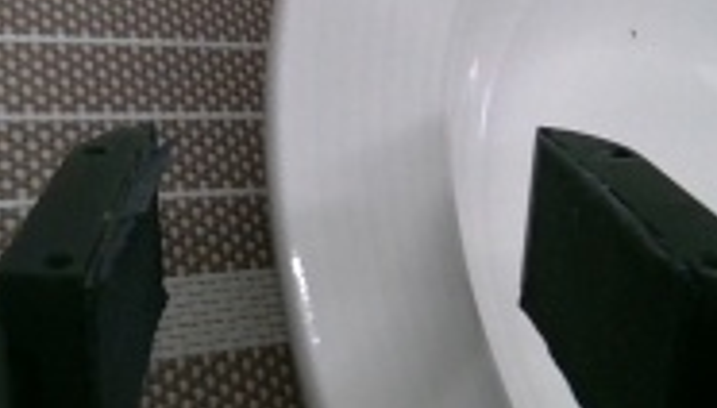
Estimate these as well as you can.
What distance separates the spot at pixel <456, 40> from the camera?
approx. 4.5 inches
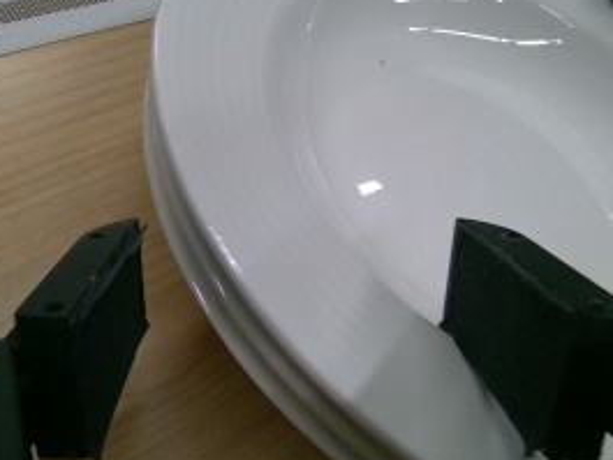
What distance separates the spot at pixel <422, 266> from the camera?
approx. 5.4 inches
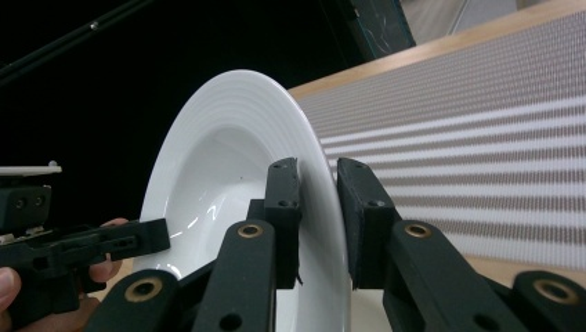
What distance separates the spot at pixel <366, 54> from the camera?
approx. 57.0 inches
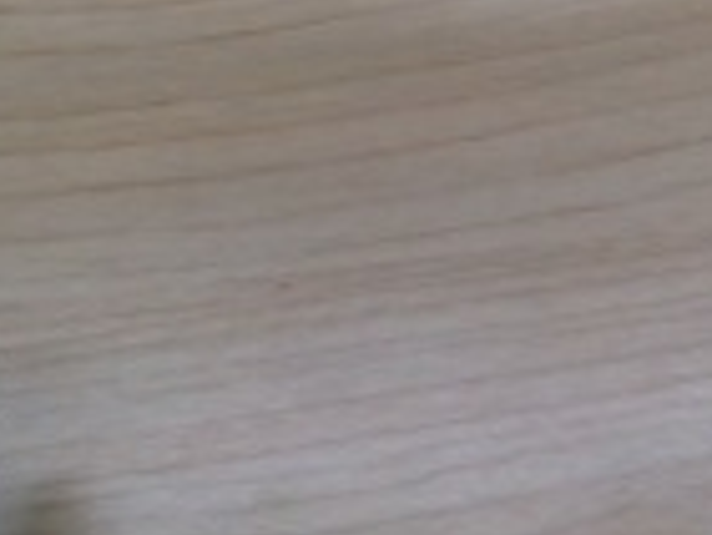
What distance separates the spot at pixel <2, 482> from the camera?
approx. 4.1 inches
